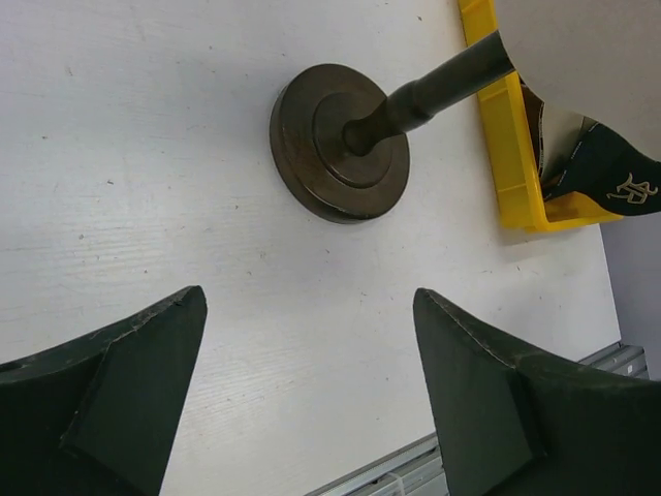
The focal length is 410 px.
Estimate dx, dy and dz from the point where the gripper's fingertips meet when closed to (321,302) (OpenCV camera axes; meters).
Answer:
(0.004, 0.029, 0.218)

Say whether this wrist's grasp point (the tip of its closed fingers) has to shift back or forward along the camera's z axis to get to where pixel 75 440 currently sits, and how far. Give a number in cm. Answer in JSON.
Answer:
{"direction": "back", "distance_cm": 7.6}

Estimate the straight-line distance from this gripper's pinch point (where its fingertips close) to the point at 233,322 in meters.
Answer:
0.187

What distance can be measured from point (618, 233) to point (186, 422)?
764 mm

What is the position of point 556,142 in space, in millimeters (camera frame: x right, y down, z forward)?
(272, -128, 469)

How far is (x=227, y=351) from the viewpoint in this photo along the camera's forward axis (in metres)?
0.315

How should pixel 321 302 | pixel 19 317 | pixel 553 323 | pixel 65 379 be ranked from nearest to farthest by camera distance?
pixel 65 379, pixel 19 317, pixel 321 302, pixel 553 323

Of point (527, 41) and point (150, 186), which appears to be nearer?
point (527, 41)

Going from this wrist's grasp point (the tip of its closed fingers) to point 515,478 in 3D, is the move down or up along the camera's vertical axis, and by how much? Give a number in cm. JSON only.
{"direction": "down", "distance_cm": 2.5}

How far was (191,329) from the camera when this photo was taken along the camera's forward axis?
136 mm

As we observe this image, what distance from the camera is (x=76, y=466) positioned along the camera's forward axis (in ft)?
0.246

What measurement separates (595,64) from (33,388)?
0.235 metres

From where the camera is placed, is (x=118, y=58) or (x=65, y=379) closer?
(x=65, y=379)

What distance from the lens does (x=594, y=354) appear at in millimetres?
632

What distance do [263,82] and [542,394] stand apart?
360mm

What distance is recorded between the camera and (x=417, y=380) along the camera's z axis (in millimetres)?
419

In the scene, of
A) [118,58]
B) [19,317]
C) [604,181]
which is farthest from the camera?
[604,181]

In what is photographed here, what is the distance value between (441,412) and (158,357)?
8.0cm

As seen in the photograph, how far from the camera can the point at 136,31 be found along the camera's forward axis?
12.13 inches

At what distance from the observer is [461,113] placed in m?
0.521

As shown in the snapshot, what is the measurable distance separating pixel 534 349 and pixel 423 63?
1.584 feet

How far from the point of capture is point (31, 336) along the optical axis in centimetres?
24.8

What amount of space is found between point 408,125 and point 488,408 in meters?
0.280

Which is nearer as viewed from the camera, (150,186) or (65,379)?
(65,379)

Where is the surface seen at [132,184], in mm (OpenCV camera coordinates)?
(-138, -49, 292)

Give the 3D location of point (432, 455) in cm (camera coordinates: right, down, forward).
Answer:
(11.3, 21.0, 41.6)

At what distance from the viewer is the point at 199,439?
294 mm
